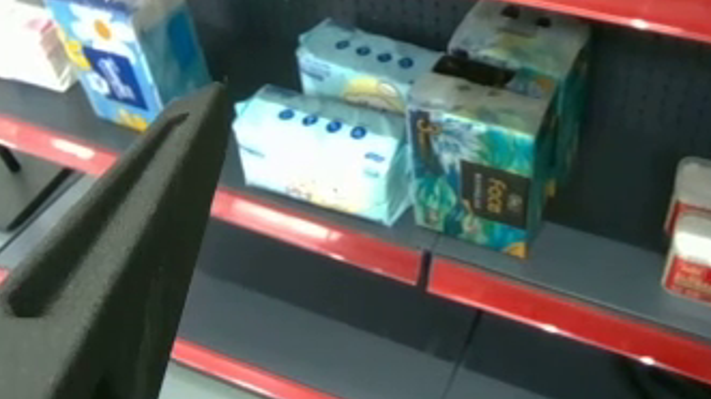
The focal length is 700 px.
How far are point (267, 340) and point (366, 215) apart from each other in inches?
15.25

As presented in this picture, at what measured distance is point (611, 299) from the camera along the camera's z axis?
72.3cm

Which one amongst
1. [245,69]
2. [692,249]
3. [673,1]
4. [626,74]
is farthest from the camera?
[245,69]

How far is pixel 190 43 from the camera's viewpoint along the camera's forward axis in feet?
2.904

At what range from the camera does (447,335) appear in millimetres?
1092

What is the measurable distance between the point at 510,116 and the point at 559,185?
0.192m

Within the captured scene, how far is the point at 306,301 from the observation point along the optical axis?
114.8cm

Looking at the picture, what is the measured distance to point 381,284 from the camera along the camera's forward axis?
1162 millimetres

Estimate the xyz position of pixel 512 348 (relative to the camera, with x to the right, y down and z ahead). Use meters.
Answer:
(0.241, 0.226, 1.071)

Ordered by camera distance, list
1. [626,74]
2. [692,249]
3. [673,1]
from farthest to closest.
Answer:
[626,74] → [692,249] → [673,1]

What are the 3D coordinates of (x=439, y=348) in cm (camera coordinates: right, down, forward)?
(13.0, 22.4, 107.9)

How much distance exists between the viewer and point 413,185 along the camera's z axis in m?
0.752

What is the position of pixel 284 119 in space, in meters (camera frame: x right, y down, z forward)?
(-0.077, -0.092, 0.804)

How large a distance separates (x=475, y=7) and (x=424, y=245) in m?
0.271

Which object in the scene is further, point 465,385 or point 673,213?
point 465,385

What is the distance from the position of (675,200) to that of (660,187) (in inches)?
3.75

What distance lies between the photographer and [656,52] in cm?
76.7

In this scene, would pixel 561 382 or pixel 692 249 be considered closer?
pixel 692 249

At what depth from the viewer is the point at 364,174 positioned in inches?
30.11

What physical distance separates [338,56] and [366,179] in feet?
0.574

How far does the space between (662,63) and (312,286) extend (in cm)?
64.9

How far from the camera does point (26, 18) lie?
929 mm

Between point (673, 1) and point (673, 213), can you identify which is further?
point (673, 213)
